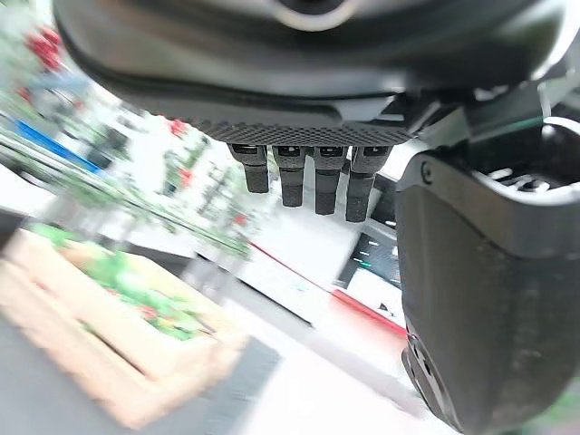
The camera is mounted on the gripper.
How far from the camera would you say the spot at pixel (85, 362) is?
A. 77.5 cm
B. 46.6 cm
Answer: B.
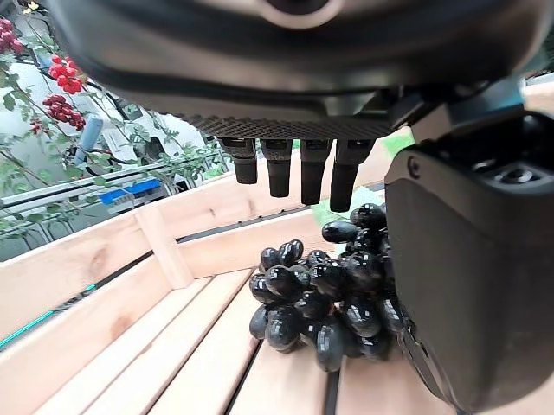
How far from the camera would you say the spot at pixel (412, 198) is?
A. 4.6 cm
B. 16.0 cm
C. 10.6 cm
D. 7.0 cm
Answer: D.
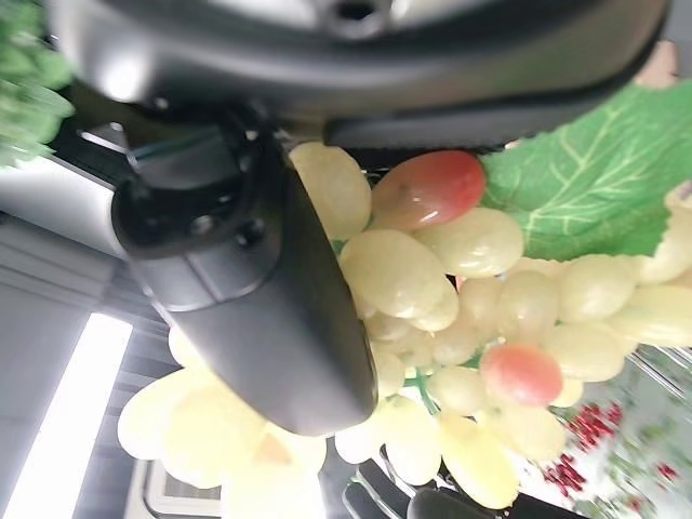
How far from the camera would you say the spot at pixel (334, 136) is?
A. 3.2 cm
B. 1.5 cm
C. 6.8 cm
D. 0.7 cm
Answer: C.
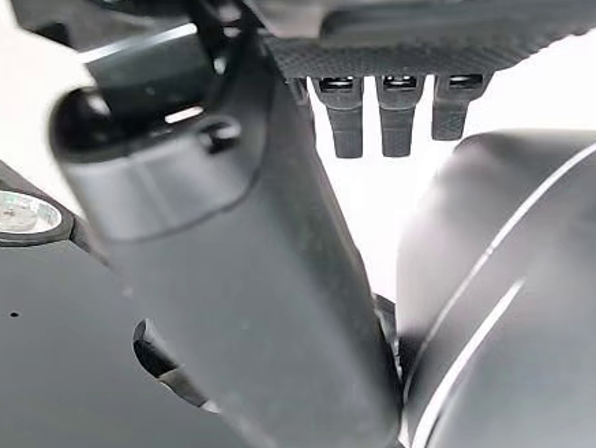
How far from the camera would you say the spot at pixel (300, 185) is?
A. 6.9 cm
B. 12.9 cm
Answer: A.
